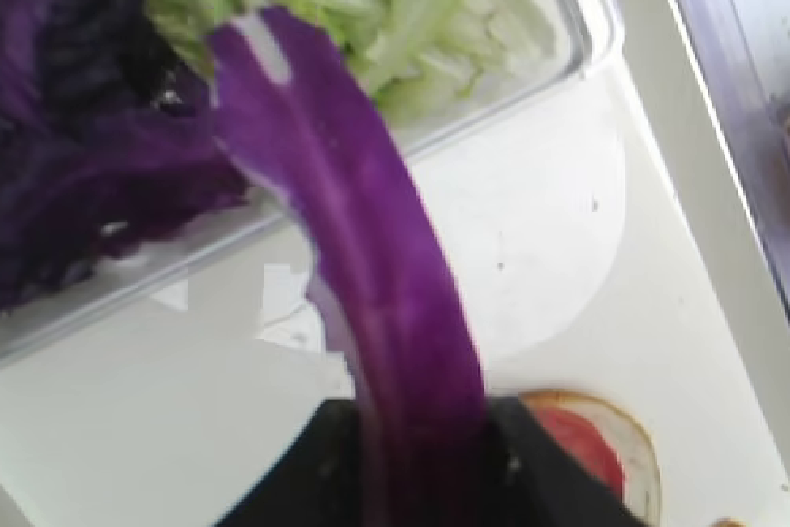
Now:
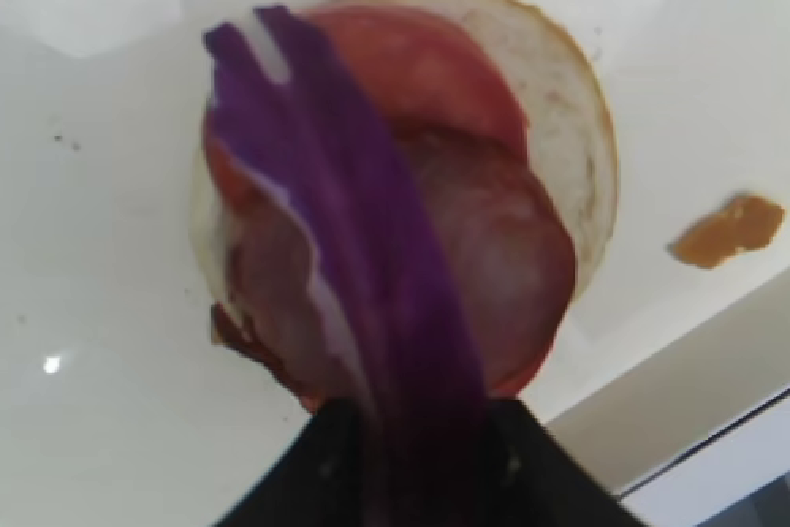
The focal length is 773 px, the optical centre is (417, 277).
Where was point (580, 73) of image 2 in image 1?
[647, 448]
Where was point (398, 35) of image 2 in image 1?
[567, 428]
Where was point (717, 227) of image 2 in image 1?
out of view
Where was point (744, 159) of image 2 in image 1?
[728, 499]
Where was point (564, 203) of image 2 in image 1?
hidden
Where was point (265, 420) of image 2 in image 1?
out of view
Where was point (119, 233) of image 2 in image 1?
hidden
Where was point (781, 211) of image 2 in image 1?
out of view
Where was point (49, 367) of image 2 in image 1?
out of view
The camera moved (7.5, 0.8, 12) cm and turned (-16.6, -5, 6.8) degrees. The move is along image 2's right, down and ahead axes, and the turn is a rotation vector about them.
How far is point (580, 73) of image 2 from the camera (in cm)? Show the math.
In image 1: (647, 448)
Lens distortion: small
Without the rotation = (647, 448) rotated by (16.6, 5, -6.8) degrees = (724, 191)
Parallax in x = 724 - 580 = 144 px
Pixels from centre = 724 - 417 = 307 px
Depth = (focal length * move right - pixels from centre * move ahead) / parallax = (773 * 7.5 - 307 * 12) / 144 = (5797.5 - 3684) / 144 = 2113.5 / 144 = 14.7 cm
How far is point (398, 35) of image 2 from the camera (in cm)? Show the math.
In image 1: (567, 428)
Lens distortion: small
Without the rotation = (567, 428) rotated by (16.6, 5, -6.8) degrees = (640, 180)
Parallax in x = 640 - 398 = 242 px
Pixels from centre = 640 - 417 = 223 px
Depth = (focal length * move right - pixels from centre * move ahead) / parallax = (773 * 7.5 - 223 * 12) / 242 = (5797.5 - 2676) / 242 = 3121.5 / 242 = 12.9 cm
